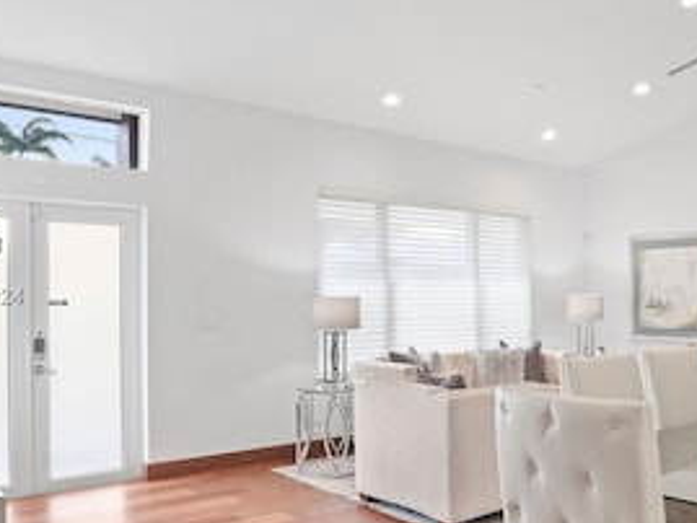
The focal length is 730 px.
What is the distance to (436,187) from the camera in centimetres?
718

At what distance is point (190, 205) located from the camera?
5952 millimetres

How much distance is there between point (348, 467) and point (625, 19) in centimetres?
393

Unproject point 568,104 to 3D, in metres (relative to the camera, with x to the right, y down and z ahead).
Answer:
(2.01, -1.42, 6.41)

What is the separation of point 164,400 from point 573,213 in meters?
4.88

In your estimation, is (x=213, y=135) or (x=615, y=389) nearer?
(x=615, y=389)

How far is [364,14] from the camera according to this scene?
4.88 m

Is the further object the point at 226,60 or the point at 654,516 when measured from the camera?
the point at 226,60

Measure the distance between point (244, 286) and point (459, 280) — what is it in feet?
7.54

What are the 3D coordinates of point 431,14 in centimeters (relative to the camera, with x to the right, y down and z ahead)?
(58, -162, 488)

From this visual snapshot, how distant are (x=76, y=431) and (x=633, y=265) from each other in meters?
5.44

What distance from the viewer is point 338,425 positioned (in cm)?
628

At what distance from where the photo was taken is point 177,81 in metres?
5.75

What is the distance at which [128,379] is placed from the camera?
5.75 metres

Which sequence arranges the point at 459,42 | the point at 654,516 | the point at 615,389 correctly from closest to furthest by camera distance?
1. the point at 654,516
2. the point at 615,389
3. the point at 459,42

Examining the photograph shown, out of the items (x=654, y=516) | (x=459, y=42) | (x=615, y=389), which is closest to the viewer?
(x=654, y=516)

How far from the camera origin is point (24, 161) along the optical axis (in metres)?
5.46

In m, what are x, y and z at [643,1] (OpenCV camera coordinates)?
(2.01, -1.78, 4.72)

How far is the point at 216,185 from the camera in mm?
6065

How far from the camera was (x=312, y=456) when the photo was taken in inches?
247

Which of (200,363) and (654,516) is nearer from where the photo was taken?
(654,516)

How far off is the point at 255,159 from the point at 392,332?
1.97m

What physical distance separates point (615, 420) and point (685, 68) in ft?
16.8
